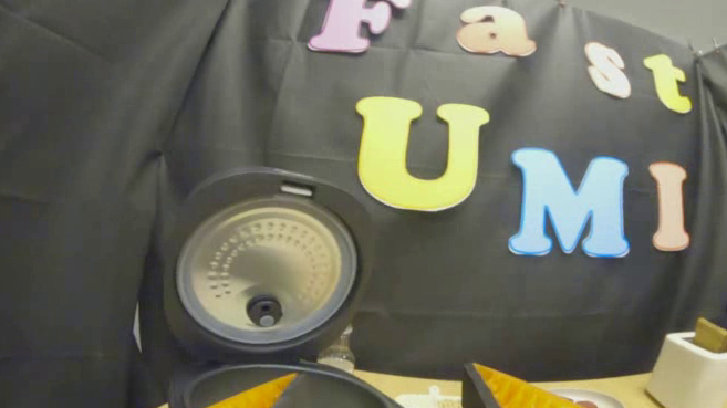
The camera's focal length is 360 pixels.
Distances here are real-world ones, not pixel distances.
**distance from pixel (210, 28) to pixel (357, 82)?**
60.3 cm

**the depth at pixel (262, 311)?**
40.4 cm

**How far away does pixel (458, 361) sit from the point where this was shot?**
81.0 cm

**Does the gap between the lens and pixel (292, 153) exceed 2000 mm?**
no

